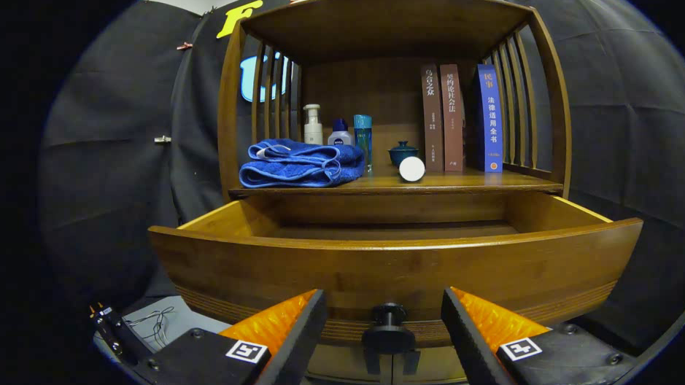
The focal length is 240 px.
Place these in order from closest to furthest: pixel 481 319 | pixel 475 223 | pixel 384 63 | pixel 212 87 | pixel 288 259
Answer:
pixel 481 319
pixel 288 259
pixel 475 223
pixel 384 63
pixel 212 87

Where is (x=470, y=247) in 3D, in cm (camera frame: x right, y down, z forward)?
(9.1, 4.6, 15.0)

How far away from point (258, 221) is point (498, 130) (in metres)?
0.524

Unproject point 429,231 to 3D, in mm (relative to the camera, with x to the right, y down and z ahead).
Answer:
(163, 85, 426)

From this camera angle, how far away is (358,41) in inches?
19.44

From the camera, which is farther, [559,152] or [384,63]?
[384,63]

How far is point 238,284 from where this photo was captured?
0.210m

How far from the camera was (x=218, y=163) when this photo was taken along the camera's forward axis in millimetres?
1224

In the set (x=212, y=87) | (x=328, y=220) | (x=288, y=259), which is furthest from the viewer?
(x=212, y=87)

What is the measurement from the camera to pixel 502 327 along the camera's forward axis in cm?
7.4

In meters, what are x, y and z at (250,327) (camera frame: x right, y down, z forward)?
(-0.049, 0.074, 0.094)

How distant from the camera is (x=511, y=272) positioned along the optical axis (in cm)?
14.6

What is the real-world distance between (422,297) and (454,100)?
45.4 centimetres

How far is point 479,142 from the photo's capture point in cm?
46.6

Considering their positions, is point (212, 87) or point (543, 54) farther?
point (212, 87)

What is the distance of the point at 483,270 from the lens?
0.152 m

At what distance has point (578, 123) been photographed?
530 mm

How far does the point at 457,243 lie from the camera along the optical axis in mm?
154

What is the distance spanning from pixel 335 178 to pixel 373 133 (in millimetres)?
369

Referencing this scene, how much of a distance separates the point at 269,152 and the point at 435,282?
0.340m

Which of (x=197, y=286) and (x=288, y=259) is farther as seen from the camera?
(x=197, y=286)

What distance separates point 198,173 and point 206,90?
57.8 centimetres

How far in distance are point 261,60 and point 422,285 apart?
585 mm
